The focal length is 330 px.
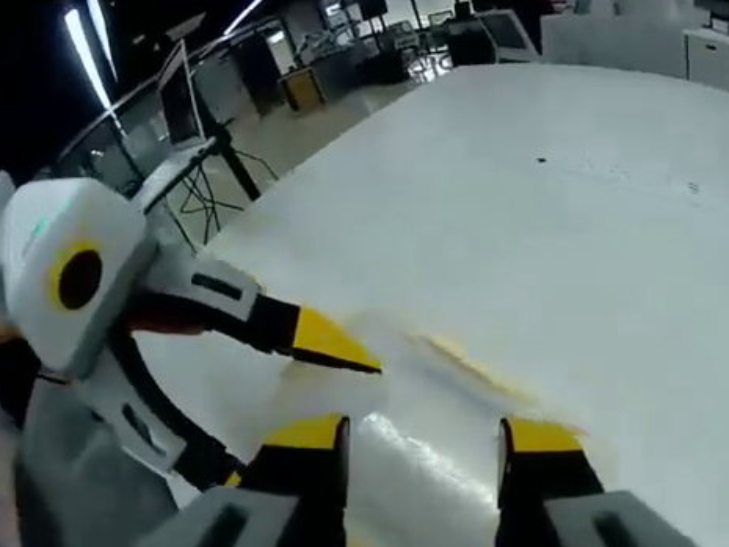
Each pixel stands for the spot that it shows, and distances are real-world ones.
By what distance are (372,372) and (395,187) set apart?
34.4 cm

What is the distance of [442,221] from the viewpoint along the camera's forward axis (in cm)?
36.1

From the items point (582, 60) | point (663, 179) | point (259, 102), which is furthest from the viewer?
point (259, 102)

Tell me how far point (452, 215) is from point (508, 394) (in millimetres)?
220

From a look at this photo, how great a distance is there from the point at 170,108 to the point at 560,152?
2.911 feet

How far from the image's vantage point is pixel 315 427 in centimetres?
9.6

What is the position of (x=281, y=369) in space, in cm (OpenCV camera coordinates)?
(-8.2, 9.2, 30.5)

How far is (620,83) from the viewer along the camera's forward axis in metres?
0.480

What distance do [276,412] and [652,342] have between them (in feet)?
1.033

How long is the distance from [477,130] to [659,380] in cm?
47.7

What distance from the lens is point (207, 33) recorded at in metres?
4.028

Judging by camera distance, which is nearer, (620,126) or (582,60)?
(620,126)

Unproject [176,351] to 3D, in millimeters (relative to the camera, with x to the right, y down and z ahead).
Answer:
(-267, 109, 400)

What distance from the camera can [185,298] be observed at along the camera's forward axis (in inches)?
5.47

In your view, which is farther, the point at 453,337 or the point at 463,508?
the point at 453,337

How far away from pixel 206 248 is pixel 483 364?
0.548 m

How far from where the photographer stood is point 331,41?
13.251 ft

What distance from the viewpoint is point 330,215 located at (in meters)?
0.472

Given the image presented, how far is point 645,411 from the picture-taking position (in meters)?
0.143

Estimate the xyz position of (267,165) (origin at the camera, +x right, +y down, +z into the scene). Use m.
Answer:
(-1.005, -1.062, 3.096)

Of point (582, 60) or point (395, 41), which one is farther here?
point (395, 41)

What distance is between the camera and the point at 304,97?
168.30 inches

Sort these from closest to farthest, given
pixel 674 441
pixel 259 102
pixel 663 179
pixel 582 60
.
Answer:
pixel 674 441
pixel 663 179
pixel 582 60
pixel 259 102
